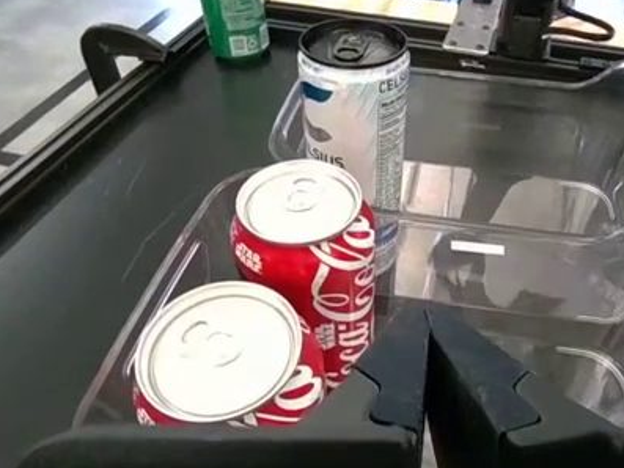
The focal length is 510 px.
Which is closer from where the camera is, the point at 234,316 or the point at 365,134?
the point at 234,316

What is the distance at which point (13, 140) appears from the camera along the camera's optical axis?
6.586ft

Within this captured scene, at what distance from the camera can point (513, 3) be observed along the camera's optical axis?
50.1cm

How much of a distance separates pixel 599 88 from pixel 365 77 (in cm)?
22.5

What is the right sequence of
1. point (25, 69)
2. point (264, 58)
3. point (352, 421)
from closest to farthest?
point (352, 421), point (264, 58), point (25, 69)

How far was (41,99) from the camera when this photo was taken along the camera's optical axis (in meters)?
2.204

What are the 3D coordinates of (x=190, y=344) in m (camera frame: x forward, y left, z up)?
(0.173, 0.039, -0.037)

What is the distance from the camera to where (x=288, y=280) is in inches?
8.18

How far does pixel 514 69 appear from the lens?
0.537 metres

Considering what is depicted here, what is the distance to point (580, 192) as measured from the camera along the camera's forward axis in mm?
405

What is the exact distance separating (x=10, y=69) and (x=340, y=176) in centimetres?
264.8

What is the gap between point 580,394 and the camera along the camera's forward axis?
0.905 feet

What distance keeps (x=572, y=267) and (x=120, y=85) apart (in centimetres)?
45.2

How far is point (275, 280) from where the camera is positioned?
20.9 centimetres

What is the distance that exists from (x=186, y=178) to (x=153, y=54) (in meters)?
0.185

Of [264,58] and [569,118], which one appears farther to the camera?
[264,58]

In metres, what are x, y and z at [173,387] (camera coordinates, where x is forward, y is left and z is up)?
(0.162, 0.042, -0.047)

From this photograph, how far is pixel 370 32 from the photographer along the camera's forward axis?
0.866 feet

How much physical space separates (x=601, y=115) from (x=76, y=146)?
44.2cm

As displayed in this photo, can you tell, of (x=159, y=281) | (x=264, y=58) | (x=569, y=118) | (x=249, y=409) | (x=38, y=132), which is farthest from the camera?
(x=38, y=132)

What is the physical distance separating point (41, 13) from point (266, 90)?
2.872 meters

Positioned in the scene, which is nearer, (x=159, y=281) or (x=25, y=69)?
(x=159, y=281)

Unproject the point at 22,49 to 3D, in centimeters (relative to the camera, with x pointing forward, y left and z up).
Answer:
(256.0, 133.4, 85.9)
